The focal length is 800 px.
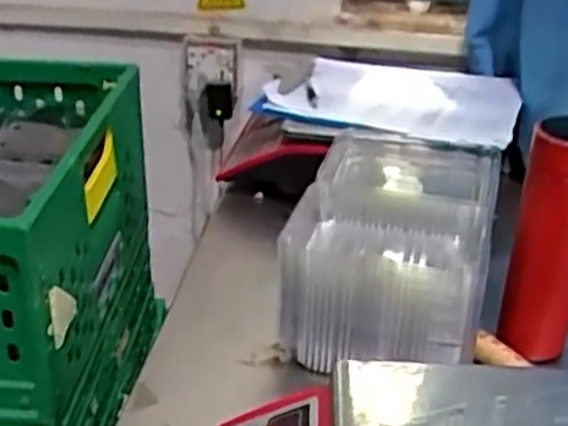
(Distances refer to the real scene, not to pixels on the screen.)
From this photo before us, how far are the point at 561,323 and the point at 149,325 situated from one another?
52.3 centimetres

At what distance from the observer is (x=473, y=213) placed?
0.735m

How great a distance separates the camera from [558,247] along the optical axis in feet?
2.241

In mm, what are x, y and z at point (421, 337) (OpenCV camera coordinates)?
(115, 104, 663)

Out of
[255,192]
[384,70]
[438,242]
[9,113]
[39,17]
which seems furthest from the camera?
[39,17]

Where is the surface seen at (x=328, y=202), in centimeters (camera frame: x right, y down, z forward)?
(4.3, -1.0, 76.0)

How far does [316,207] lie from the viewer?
0.768 metres

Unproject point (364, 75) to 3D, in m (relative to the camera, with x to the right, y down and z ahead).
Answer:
(0.118, -0.203, 1.174)

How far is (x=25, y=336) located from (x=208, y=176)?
26.12 inches

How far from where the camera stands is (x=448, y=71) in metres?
1.159

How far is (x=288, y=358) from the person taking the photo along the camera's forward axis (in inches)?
28.39

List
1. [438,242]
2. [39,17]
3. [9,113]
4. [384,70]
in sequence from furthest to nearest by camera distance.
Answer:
[39,17], [384,70], [9,113], [438,242]

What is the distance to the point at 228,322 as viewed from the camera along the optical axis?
797mm

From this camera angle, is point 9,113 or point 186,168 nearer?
point 9,113

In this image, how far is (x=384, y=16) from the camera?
124.0 cm

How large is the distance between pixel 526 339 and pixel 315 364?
0.196 metres

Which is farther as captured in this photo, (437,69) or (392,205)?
(437,69)

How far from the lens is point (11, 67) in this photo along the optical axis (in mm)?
945

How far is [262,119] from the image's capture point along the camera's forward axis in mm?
1093

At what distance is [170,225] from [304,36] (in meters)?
0.400

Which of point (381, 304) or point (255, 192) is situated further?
point (255, 192)

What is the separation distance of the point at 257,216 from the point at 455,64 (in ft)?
1.302

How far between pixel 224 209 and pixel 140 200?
119mm
